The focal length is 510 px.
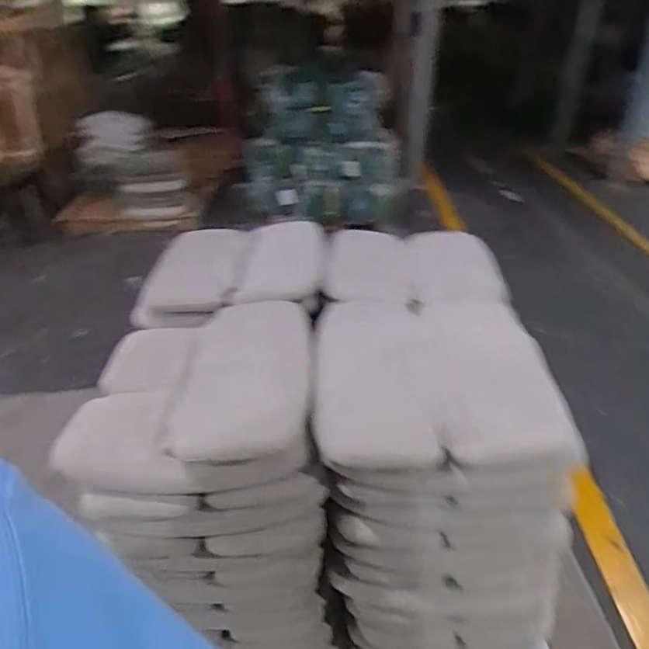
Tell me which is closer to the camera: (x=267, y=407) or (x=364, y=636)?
(x=267, y=407)

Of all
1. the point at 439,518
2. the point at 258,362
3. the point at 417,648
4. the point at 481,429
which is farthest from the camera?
the point at 417,648

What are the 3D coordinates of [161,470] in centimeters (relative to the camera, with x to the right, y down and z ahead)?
(-26.5, 23.8, 83.1)

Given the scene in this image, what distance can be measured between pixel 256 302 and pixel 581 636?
1.128m

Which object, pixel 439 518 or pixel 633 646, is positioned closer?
pixel 439 518

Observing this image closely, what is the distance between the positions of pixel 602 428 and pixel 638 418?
5.56 inches

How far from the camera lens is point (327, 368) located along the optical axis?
92.1 centimetres

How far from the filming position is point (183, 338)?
113.7cm

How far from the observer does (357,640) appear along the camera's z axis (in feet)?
3.653

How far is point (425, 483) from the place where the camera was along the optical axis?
0.831 metres

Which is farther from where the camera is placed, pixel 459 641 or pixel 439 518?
pixel 459 641

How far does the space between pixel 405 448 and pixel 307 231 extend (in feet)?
2.571

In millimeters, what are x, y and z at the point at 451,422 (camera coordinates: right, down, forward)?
(203, 157, 819)

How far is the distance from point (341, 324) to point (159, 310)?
44.3cm

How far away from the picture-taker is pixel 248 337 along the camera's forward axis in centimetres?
105.0

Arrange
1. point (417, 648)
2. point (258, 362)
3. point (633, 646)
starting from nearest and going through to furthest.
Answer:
point (258, 362), point (417, 648), point (633, 646)

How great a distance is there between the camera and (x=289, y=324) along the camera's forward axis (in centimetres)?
106.4

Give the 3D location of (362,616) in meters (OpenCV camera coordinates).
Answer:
(0.076, 0.589, 1.033)

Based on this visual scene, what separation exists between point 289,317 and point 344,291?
0.948ft

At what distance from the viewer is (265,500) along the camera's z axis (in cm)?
85.2

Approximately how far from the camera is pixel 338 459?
79.8 centimetres

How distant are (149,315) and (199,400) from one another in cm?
34.3

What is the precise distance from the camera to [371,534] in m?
0.931
